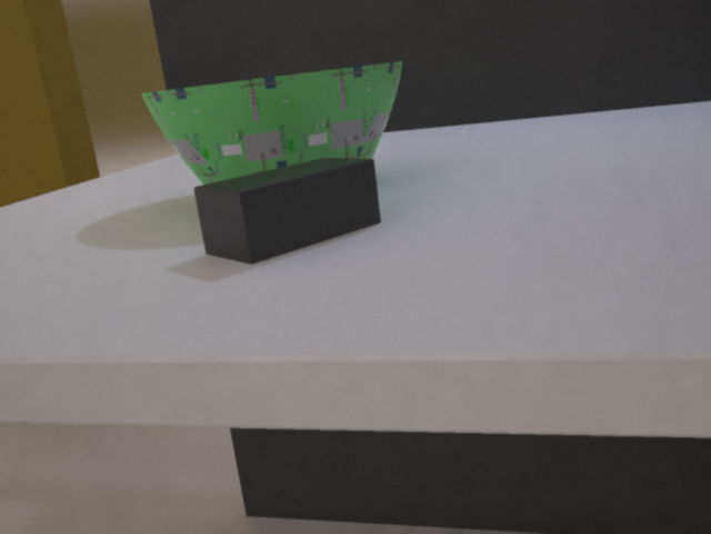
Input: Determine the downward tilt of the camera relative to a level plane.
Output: 16°
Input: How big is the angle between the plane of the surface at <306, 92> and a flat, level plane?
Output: 73°
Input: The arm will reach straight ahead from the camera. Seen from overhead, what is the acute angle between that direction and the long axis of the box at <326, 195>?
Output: 50°
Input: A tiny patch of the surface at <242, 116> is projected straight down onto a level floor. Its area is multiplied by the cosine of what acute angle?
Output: 69°
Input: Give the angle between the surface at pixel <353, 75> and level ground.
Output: 76°
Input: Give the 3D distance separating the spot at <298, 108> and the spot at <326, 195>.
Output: 10 cm
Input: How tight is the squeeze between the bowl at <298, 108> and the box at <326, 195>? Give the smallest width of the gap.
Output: 4 cm
